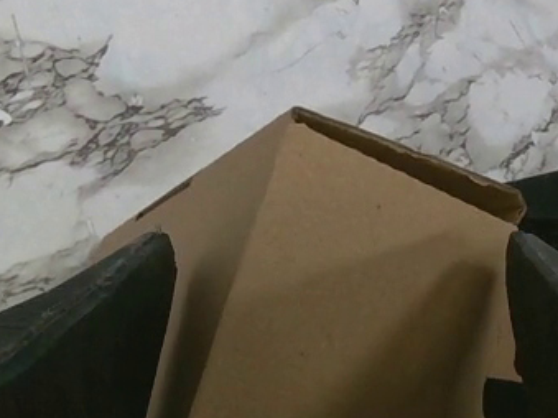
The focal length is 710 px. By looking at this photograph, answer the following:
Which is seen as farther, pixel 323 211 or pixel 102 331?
pixel 323 211

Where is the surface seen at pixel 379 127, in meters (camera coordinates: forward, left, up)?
(0.364, -0.052, 0.042)

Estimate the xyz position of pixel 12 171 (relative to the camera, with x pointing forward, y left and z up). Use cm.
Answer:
(30.0, 10.5, 1.5)

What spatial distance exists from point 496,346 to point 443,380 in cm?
1.5

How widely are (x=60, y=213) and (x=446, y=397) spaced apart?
20.5 centimetres

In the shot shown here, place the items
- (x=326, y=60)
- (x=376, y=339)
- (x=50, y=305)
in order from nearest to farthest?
(x=50, y=305)
(x=376, y=339)
(x=326, y=60)

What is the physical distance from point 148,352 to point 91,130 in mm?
195

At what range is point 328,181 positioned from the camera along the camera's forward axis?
140 mm

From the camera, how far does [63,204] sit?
0.999 feet

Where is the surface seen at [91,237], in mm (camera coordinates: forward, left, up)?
(306, 76, -11)

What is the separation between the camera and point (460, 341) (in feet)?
0.474

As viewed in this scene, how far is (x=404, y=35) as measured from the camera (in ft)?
1.254

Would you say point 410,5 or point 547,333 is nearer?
point 547,333

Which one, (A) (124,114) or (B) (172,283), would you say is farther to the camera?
(A) (124,114)

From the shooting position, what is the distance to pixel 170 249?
14.9 cm

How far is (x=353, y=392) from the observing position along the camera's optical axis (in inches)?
5.26

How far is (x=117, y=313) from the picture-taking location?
4.70 inches

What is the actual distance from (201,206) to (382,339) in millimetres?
54

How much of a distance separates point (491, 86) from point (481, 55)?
19 millimetres

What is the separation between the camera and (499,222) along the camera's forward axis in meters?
0.153

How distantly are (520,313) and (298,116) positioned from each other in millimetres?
58

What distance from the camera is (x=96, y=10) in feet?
1.066

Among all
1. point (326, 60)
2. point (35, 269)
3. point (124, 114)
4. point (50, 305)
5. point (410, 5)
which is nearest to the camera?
point (50, 305)
